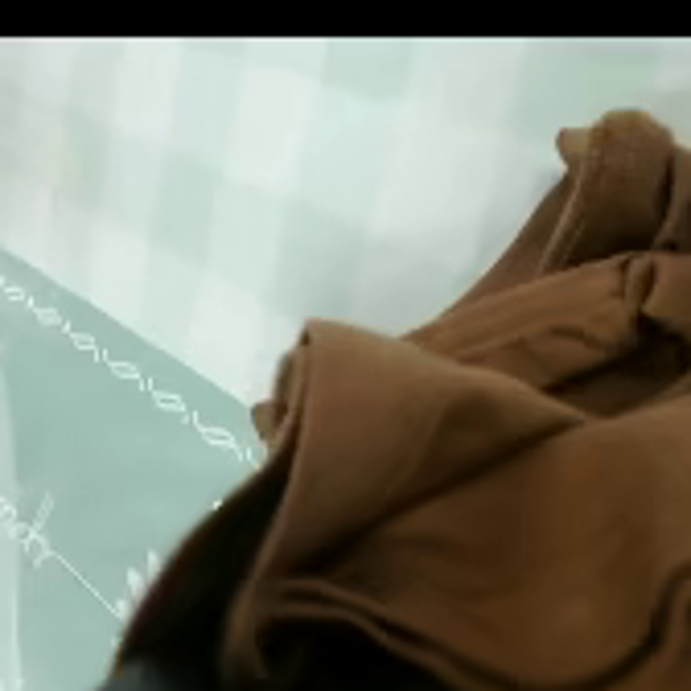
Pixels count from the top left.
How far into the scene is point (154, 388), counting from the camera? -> 40.0cm
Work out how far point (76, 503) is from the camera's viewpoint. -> 45.3cm
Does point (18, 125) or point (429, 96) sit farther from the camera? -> Point (18, 125)
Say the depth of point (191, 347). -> 38.1cm
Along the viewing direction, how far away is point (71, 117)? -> 43.4cm
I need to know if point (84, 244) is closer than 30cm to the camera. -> No
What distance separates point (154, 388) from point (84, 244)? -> 8.3cm
